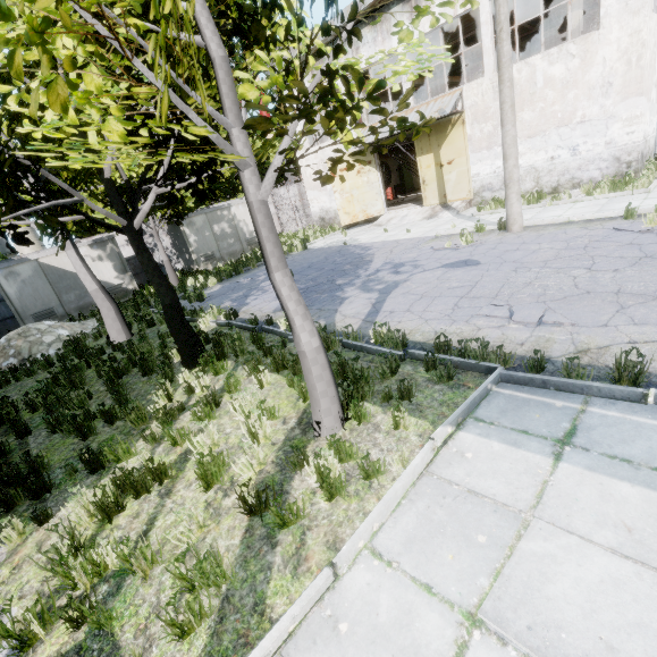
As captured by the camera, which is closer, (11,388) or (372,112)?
(372,112)

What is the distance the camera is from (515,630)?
7.56 feet

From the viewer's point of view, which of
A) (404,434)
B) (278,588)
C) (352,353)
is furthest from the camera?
(352,353)

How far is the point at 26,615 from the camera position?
3009mm

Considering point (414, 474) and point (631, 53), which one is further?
point (631, 53)

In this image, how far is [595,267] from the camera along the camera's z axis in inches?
297

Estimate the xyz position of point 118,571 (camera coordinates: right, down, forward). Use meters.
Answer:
(-2.09, 2.42, 3.54)

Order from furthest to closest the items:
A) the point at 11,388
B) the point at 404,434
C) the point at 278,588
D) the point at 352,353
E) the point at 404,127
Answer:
the point at 11,388 > the point at 352,353 > the point at 404,434 > the point at 404,127 > the point at 278,588

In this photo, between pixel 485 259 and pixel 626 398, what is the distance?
673 centimetres

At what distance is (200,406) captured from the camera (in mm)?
6035

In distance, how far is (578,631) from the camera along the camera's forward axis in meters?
2.23

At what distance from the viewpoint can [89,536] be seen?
4.09 metres

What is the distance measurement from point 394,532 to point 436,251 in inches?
414

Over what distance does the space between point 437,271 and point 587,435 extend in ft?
22.8

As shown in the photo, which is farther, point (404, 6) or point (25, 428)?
point (404, 6)

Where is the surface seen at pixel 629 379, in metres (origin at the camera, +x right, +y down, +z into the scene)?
(3.39, 0.58, 4.13)

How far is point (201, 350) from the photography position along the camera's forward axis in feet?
26.7

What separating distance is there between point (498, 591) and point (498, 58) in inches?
500

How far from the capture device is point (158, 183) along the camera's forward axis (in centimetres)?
727

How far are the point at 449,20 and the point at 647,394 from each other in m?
4.03

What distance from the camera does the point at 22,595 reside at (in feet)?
11.7

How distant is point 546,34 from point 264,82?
44.0 metres

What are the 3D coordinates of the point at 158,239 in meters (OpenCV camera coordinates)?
(-9.36, -4.84, 19.94)
